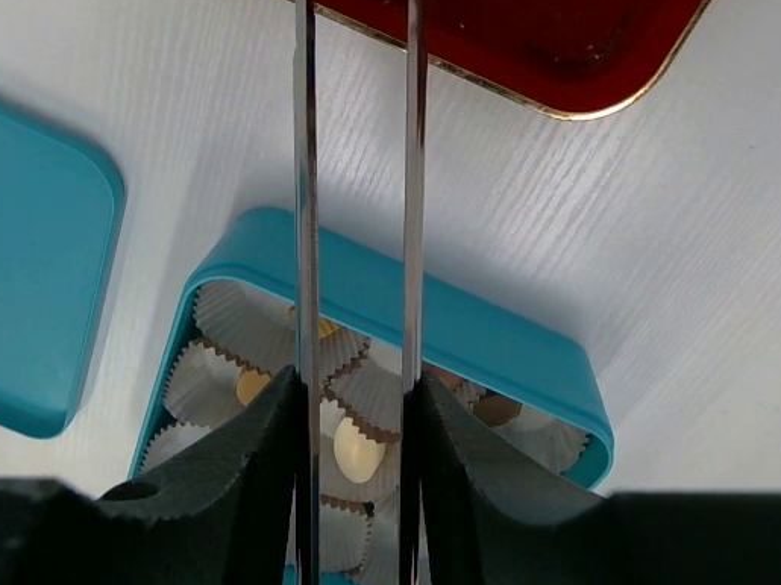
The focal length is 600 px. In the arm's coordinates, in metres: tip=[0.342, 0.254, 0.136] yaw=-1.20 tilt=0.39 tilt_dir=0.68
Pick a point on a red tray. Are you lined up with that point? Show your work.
Red tray: at (567, 26)
Going straight down, the gripper lands at: (397, 213)
Offset right in the image ≈ 0.058 m
Offset up in the image ≈ 0.074 m
Image right, in the arm's axes = (cos(yaw), sin(yaw)) = (cos(-1.20), sin(-1.20)) = (0.362, -0.932)
Image up, in the arm's axes = (-sin(yaw), cos(yaw)) = (0.932, 0.362)
Move = offset right × image right + offset up × image up = 0.058 × (0.362, -0.932) + 0.074 × (0.932, 0.362) = (0.090, -0.027) m
Target = tip + move = (0.342, 0.254) + (0.090, -0.027) = (0.432, 0.227) m
Length of the move = √(0.090² + (-0.027)²) = 0.094 m
Lined up (within 0.02 m)? 0.094 ≥ 0.02, so no
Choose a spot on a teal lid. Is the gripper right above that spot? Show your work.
Teal lid: at (0, 206)
Going straight down, the gripper lands at: (397, 213)
Offset right in the image ≈ -0.185 m
Offset up in the image ≈ -0.006 m
Image right, in the arm's axes = (cos(yaw), sin(yaw)) = (cos(-1.20), sin(-1.20)) = (0.362, -0.932)
Image up, in the arm's axes = (-sin(yaw), cos(yaw)) = (0.932, 0.362)
Move = offset right × image right + offset up × image up = -0.185 × (0.362, -0.932) + (-0.006) × (0.932, 0.362) = (-0.073, 0.170) m
Target = tip + move = (0.342, 0.254) + (-0.073, 0.170) = (0.269, 0.424) m
Length of the move = √((-0.073)² + 0.170²) = 0.185 m
Lined up (within 0.02 m)? 0.185 ≥ 0.02, so no
